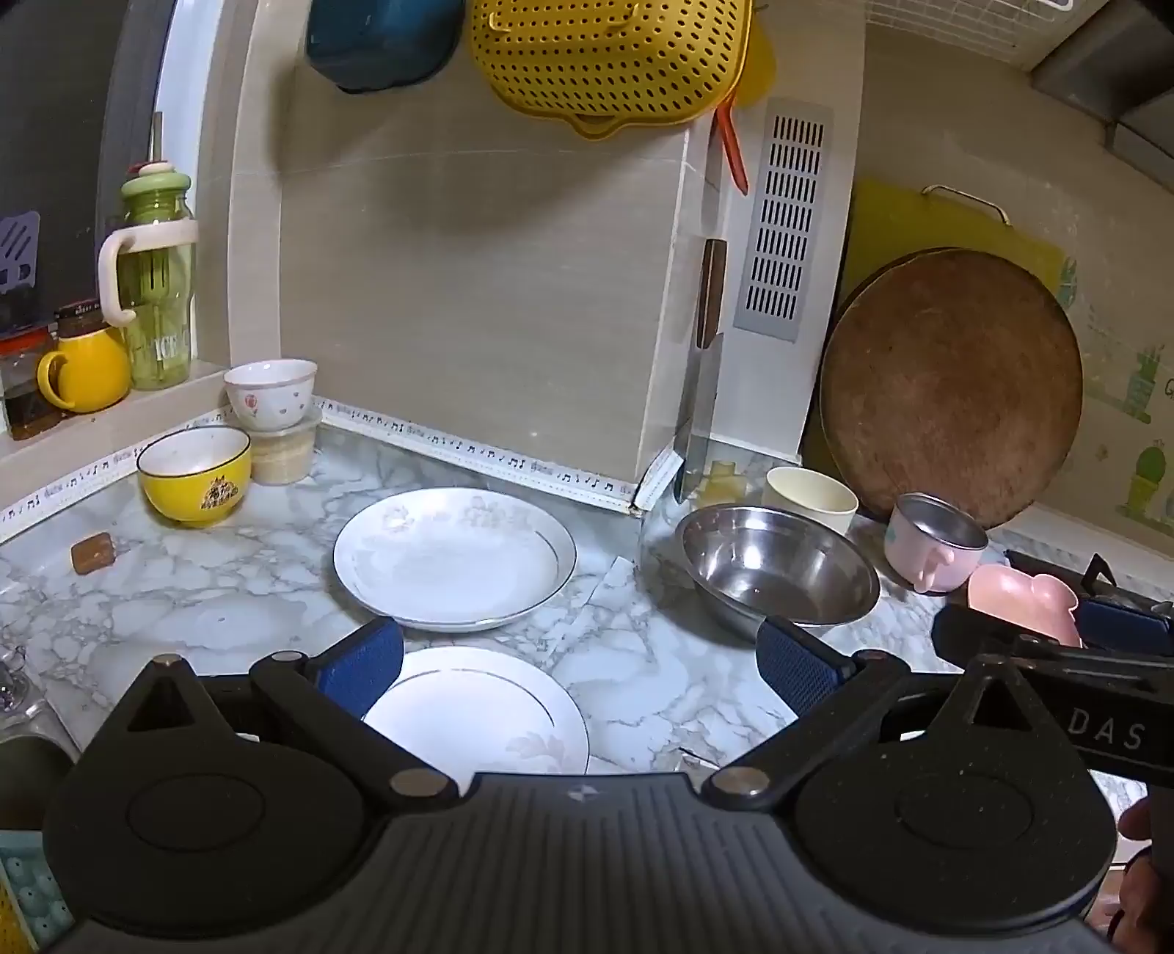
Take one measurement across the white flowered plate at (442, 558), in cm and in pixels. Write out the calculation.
True size ~ 20.6 cm
Edges: (334, 560), (574, 560)
Size in pixels = 574 - 334 = 240 px
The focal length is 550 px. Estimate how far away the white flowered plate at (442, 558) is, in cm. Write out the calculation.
Depth = focal length * true size / size in pixels = 550 * 20.6 / 240 = 47.2 cm
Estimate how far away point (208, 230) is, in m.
0.493
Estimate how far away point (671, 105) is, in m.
0.333
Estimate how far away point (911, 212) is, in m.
0.563
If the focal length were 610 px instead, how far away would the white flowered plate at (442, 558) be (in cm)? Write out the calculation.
Depth = focal length * true size / size in pixels = 610 * 20.6 / 240 = 52.4 cm
